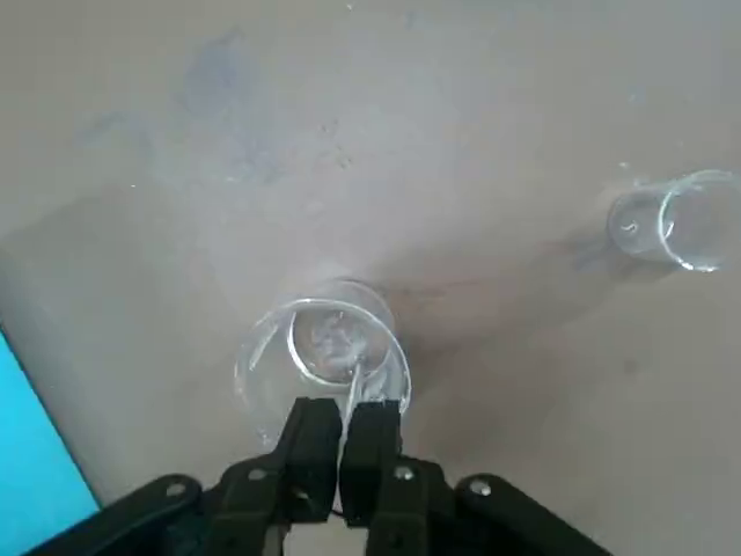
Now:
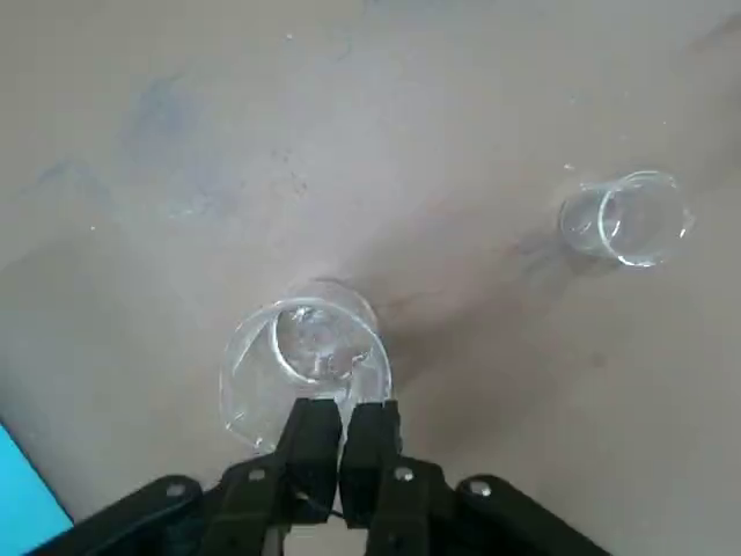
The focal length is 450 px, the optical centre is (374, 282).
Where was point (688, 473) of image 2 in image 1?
[720, 497]
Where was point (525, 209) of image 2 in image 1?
[574, 205]
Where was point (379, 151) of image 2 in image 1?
[430, 132]
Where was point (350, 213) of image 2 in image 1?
[394, 193]
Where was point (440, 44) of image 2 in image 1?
[503, 27]
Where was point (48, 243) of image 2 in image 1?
[87, 197]
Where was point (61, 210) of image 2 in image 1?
[104, 165]
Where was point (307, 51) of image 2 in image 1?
[366, 24]
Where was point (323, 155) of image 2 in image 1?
[372, 132]
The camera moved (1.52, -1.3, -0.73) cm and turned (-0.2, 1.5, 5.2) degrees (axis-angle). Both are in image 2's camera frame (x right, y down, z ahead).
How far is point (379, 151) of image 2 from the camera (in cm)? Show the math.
In image 1: (430, 132)
Lens distortion: small
Corrected for the turn = (430, 132) rotated by (0.2, -1.5, -5.2) degrees = (404, 127)
Parallax in x = 404 - 379 = 25 px
Pixels from centre = 404 - 374 = 30 px
Depth = (focal length * move right - pixels from centre * move ahead) / parallax = (450 * 1.52 - 30 * (-0.73)) / 25 = (684 - (-21.9)) / 25 = 705.9 / 25 = 28.2 cm
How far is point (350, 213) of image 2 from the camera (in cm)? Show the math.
In image 1: (394, 193)
Lens distortion: small
Corrected for the turn = (394, 193) rotated by (0.2, -1.5, -5.2) degrees = (374, 191)
Parallax in x = 374 - 350 = 24 px
Pixels from centre = 374 - 374 = 0 px
Depth = (focal length * move right - pixels from centre * move ahead) / parallax = (450 * 1.52 - 0 * (-0.73)) / 24 = (684 - 0) / 24 = 684 / 24 = 28.5 cm
